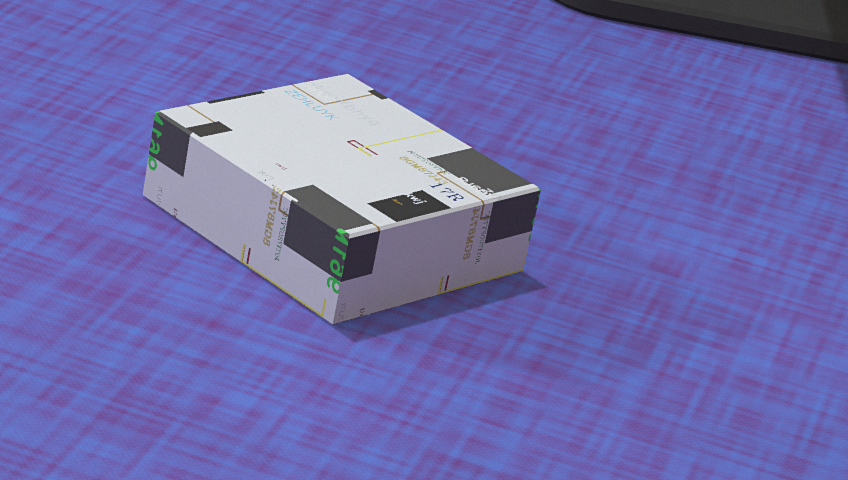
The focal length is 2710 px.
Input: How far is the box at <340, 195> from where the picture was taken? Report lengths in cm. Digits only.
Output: 72.8
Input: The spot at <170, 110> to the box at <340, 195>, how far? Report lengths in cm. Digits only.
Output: 6.2
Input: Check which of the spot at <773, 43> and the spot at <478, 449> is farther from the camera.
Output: spot at <773, 43>
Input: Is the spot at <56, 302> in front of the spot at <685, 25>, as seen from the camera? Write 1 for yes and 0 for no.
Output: 1
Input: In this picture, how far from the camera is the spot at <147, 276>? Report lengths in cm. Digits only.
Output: 72.6
